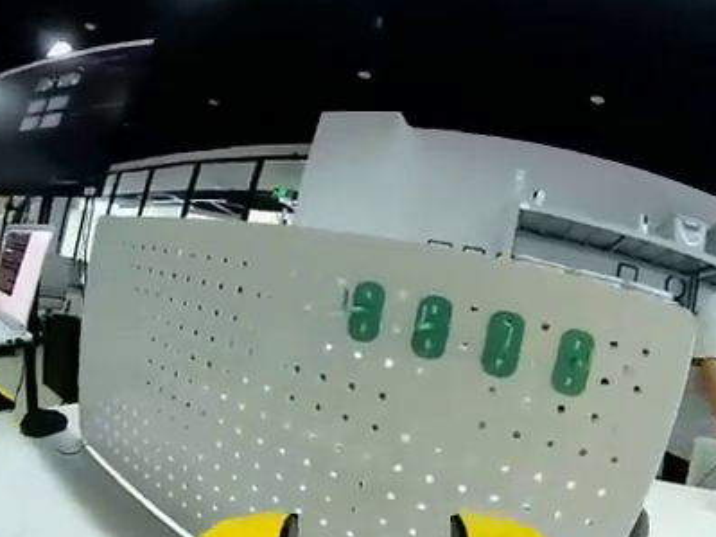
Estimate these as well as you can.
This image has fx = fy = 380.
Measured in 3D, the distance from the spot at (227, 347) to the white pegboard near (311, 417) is 108 millimeters.
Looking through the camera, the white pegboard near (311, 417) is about 289 millimeters away.
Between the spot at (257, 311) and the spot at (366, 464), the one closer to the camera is the spot at (366, 464).
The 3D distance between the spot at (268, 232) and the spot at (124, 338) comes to 258 millimeters.
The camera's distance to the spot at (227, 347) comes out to 335 millimeters.
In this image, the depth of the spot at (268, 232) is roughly 332 millimeters.
